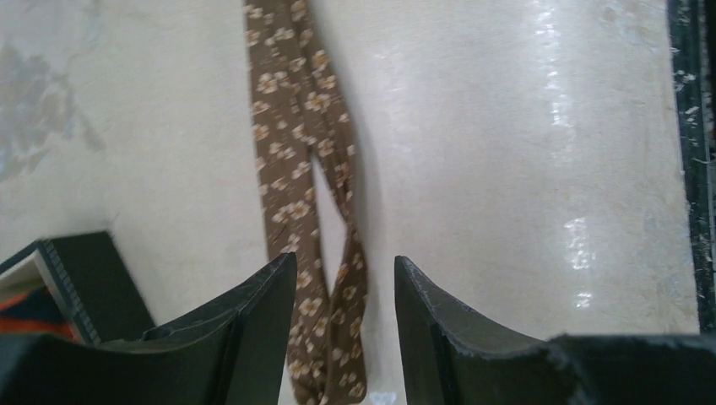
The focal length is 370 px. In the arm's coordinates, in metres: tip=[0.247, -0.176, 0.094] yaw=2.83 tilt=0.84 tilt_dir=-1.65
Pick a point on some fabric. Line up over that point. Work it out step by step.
Fabric: pixel (301, 124)
Where the gripper would land: (383, 240)
Error right in the picture ≈ -0.051 m
Error up in the picture ≈ 0.072 m
Picture right, in the arm's axes = (cos(yaw), sin(yaw)) = (cos(2.83), sin(2.83)) = (-0.952, 0.307)
Picture up, in the arm's axes = (-sin(yaw), cos(yaw)) = (-0.307, -0.952)
Move = error right × picture right + error up × picture up = -0.051 × (-0.952, 0.307) + 0.072 × (-0.307, -0.952) = (0.026, -0.084) m
Goal = tip + move = (0.247, -0.176) + (0.026, -0.084) = (0.273, -0.260) m
Distance to move = √(0.026² + (-0.084)²) = 0.088 m
Lined up already (within 0.02 m)? 0.088 ≥ 0.02, so no
